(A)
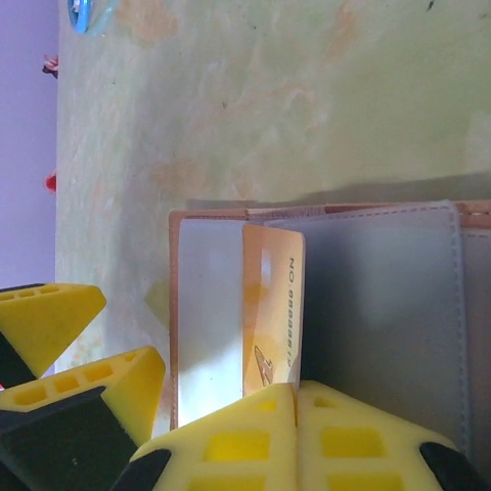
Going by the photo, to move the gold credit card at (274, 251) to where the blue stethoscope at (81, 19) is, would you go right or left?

Left.

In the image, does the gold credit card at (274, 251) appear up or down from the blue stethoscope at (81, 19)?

Down.

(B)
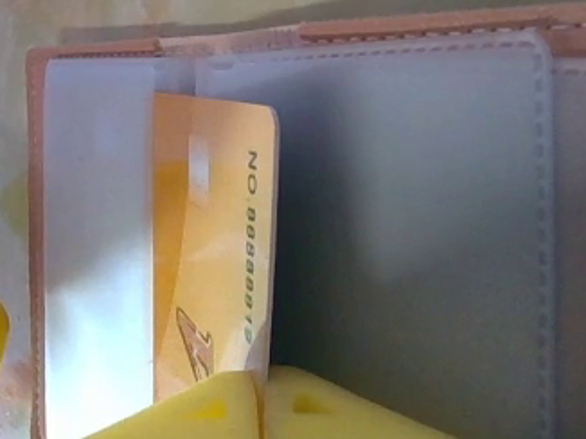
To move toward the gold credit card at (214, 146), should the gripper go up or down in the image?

Up.

